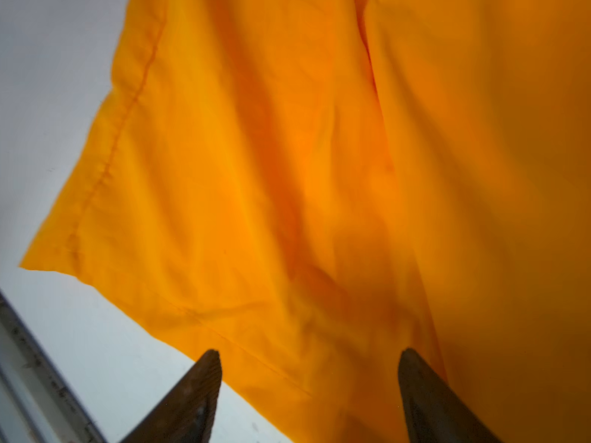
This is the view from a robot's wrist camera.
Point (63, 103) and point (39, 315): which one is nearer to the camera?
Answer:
point (39, 315)
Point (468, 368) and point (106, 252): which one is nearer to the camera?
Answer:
point (468, 368)
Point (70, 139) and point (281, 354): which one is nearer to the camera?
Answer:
point (281, 354)
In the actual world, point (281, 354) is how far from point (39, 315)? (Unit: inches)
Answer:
9.2
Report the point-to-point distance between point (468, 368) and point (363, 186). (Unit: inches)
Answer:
3.6
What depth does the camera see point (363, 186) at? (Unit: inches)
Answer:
5.2
